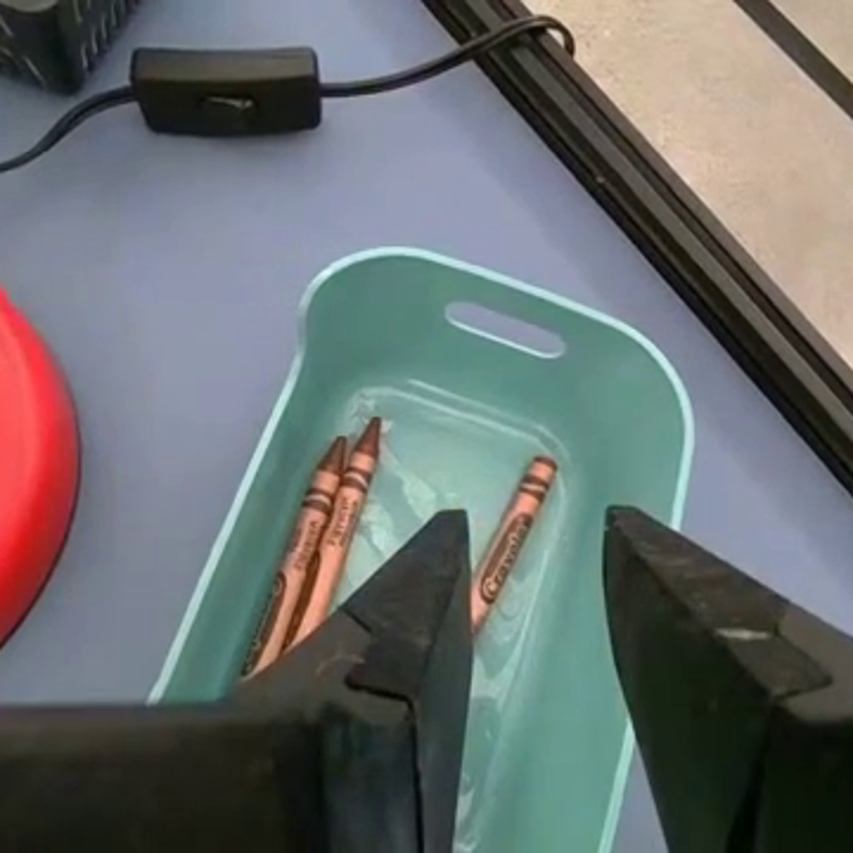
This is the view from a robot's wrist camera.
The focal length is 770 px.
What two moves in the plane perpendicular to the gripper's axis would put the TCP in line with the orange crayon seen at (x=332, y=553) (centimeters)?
left 4.8, then down 5.5
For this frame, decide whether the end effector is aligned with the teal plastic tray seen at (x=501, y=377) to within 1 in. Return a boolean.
True
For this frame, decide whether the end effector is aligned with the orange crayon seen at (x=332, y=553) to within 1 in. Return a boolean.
False
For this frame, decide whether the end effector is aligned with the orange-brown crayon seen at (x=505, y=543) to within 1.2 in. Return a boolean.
False
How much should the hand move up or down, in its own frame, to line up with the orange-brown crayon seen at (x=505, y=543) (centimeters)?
down 5.7
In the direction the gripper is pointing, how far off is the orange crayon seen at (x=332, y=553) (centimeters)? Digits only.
9.7
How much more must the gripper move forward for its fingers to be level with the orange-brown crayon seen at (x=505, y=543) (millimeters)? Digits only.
106
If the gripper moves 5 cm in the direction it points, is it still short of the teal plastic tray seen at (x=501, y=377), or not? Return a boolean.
True
